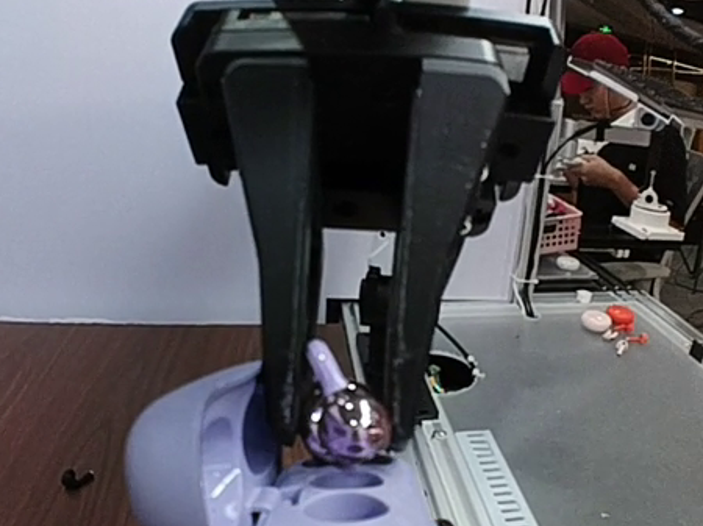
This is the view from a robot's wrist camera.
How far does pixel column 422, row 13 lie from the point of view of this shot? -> 12.0 centimeters
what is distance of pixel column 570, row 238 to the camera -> 103.7 centimeters
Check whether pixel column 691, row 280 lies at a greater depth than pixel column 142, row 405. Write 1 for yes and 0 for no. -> 1
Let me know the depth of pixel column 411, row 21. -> 12.0 centimeters
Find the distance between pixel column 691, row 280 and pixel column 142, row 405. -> 366.4 centimeters
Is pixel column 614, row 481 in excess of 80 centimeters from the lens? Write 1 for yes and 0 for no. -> 0
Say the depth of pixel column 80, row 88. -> 66.5 centimeters
